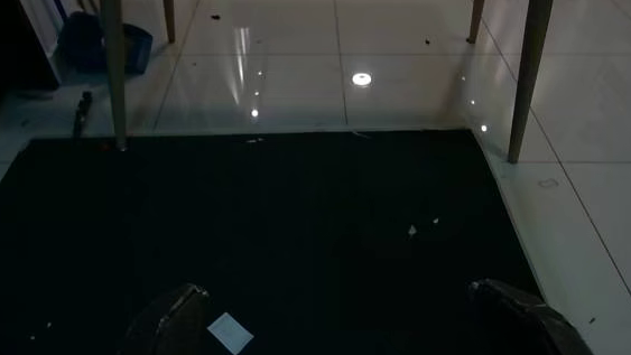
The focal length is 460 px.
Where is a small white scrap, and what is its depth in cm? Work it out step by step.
Location: (231, 333)
Opposite edges: (220, 342), (239, 323)
Apparent span = √((239 − 220)² + (342 − 323)²) = 27 px
Actual span ≈ 5.0 cm
Distance = focal length × actual span / apparent span = 460 × 5.0 / 27 = 85.2 cm
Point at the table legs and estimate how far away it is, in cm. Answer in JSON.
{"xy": [534, 63], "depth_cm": 100.9}
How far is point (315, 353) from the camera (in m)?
0.852
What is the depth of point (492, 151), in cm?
121.0
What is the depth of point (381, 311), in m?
0.905
